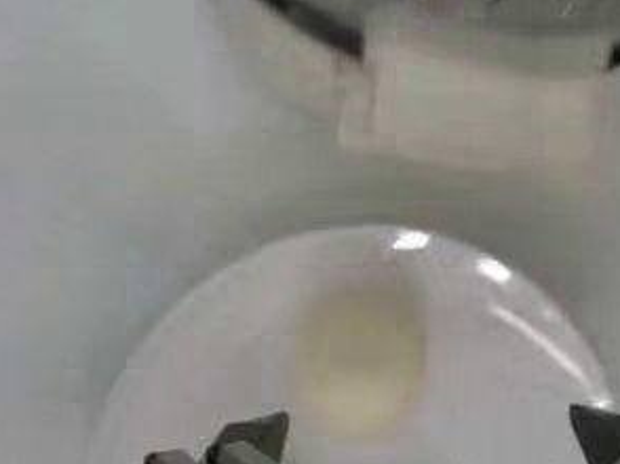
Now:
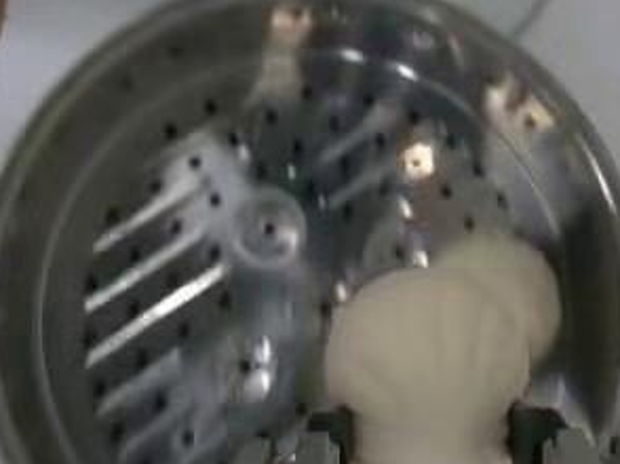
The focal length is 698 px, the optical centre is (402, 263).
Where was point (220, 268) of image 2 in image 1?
out of view
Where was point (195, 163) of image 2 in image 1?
out of view
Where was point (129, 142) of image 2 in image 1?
out of view
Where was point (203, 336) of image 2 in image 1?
out of view
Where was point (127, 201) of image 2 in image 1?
out of view
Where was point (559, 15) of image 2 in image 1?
out of view
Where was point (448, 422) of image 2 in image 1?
out of view
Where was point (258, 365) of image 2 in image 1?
out of view
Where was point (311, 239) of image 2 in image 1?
out of view
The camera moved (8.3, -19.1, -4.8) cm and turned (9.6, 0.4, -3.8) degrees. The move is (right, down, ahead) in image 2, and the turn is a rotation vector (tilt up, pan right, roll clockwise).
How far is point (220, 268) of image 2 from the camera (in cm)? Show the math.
Match in image 1: out of view, so can't triangulate
Depth ≈ 36.5 cm
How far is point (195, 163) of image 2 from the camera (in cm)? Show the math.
Match in image 1: out of view, so can't triangulate
Depth ≈ 37.3 cm
